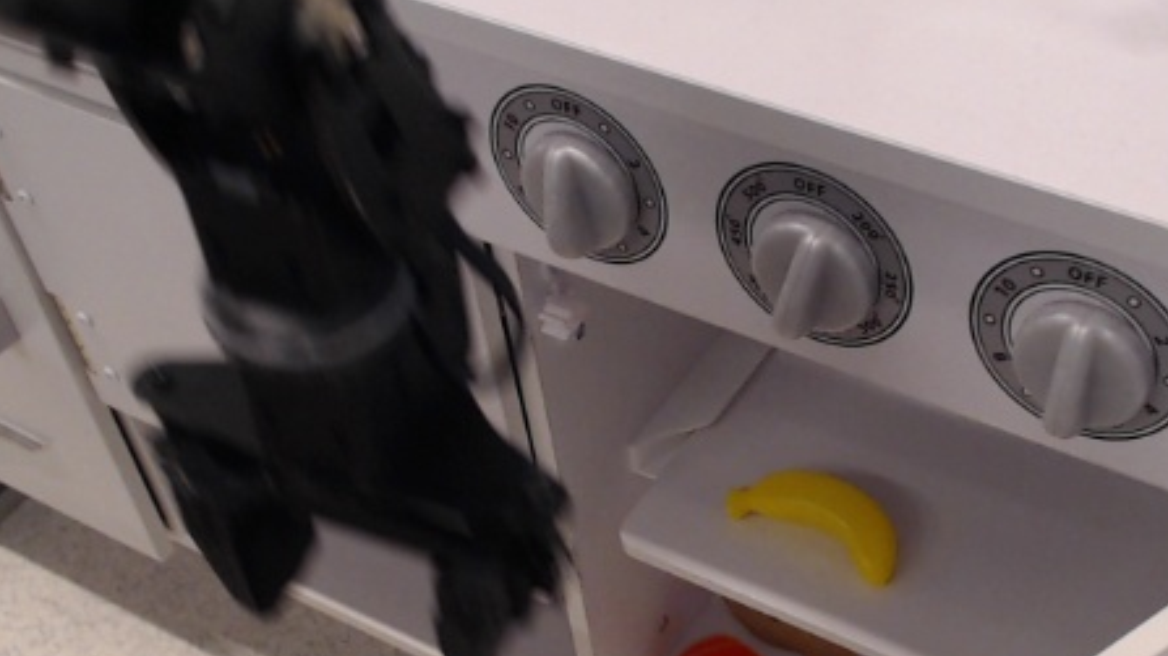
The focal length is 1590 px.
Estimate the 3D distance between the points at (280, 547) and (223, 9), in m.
0.189
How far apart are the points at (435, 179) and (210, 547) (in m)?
0.123
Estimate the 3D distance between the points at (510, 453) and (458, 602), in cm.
3.5
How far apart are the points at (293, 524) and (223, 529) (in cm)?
3.0
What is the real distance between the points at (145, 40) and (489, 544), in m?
0.144
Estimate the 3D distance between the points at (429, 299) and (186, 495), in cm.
7.7
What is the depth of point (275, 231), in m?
0.280
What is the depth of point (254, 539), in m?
0.372
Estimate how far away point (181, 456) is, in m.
0.354
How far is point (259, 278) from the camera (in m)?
0.292
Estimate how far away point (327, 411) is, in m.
0.315
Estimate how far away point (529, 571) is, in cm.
34.3
